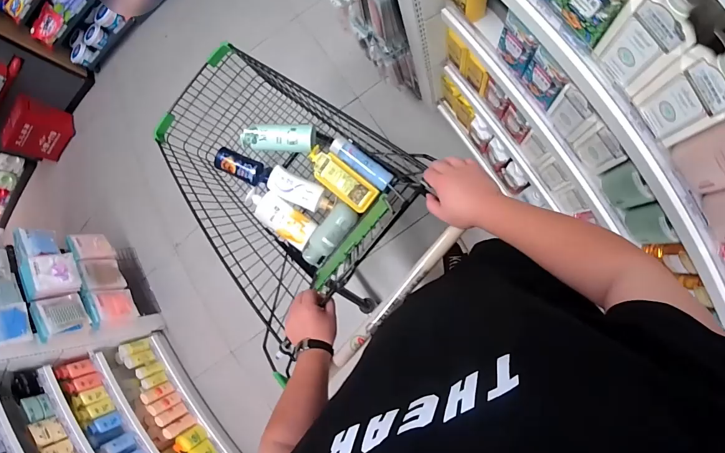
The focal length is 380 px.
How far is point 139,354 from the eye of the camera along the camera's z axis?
1.575 meters

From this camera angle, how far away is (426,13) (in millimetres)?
840

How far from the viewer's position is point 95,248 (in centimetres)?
157.6

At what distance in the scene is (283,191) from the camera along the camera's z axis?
1.172 meters

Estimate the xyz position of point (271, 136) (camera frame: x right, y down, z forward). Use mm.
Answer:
(-297, -278, 1171)

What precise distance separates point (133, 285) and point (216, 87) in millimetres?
1223

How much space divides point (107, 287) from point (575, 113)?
192.1 centimetres

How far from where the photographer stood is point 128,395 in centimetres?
151.8

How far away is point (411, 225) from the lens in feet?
5.460

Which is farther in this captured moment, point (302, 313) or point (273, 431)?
point (302, 313)

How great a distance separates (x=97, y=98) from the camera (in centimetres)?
216.4

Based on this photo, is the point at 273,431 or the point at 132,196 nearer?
the point at 273,431

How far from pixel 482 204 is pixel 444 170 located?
3.91 inches

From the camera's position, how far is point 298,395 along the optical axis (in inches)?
21.13

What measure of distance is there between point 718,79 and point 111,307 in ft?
6.674

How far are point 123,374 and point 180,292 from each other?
55.9 cm

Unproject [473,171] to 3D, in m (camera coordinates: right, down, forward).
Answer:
(0.174, -0.086, 0.580)

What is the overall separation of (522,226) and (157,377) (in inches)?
70.29

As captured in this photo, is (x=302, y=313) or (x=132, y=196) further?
(x=132, y=196)

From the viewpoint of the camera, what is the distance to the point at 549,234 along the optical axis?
1.446 ft

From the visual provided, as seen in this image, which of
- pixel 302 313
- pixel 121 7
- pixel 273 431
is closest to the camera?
pixel 273 431

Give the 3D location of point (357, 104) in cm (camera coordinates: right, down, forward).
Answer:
(-3.1, -55.7, 169.2)

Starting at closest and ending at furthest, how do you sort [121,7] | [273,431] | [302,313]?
[273,431] < [302,313] < [121,7]
